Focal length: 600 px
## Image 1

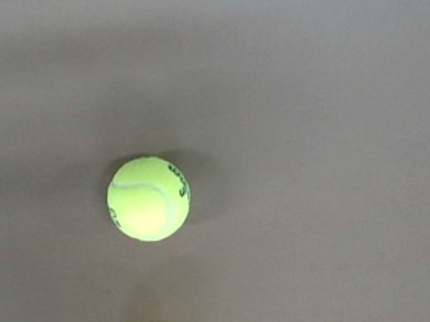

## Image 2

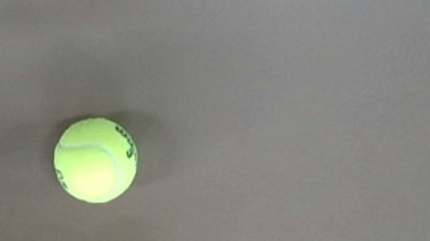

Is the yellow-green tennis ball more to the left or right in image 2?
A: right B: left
B

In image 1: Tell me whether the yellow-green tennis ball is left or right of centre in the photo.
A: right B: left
B

